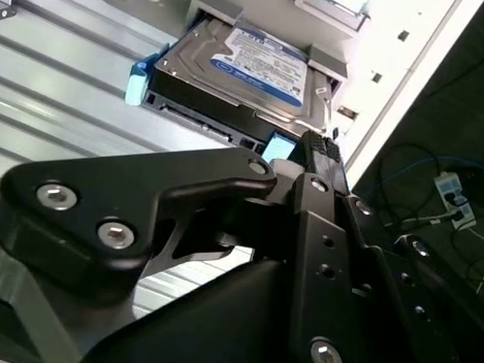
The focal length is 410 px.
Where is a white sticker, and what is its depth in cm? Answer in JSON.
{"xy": [260, 61], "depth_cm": 26.8}
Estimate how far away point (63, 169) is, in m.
0.078
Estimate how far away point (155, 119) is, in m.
0.387
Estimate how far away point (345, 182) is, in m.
0.144
